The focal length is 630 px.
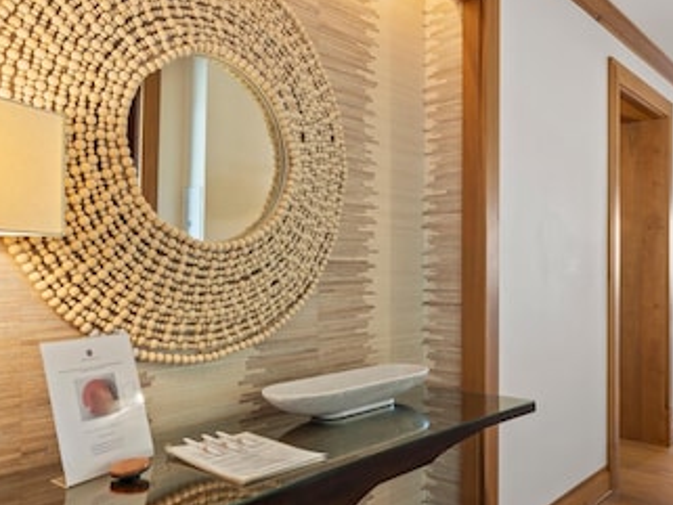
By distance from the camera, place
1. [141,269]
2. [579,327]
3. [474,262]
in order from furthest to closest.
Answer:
[579,327] → [474,262] → [141,269]

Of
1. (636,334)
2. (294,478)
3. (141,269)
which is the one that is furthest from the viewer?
(636,334)

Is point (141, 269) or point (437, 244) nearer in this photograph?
point (141, 269)

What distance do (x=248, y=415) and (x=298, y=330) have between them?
1.08ft

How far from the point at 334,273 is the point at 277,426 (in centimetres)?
64

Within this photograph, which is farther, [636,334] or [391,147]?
[636,334]

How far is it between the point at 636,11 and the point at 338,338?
246 cm

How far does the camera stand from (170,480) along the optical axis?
122cm

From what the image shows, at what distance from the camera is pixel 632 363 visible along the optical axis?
14.0 feet

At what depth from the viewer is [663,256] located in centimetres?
414

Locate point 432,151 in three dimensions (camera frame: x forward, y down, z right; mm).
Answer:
(2500, -397, 386)

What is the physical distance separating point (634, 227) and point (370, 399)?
3292 mm

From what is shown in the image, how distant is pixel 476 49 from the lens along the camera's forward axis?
2.39 metres

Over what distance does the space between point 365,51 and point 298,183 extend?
66 centimetres

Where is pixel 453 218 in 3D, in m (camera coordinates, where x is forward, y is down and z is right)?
(2.42, -0.13, 0.46)

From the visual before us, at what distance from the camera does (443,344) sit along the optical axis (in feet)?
8.01

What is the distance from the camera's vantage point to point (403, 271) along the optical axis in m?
2.43

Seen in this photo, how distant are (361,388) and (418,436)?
224 millimetres

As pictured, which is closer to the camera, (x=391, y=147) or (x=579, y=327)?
(x=391, y=147)

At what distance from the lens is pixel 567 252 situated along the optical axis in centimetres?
294

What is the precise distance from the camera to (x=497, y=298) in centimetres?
240

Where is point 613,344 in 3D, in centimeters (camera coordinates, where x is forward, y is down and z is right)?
(332, 50, 149)

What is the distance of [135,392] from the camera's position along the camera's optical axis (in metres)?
1.37
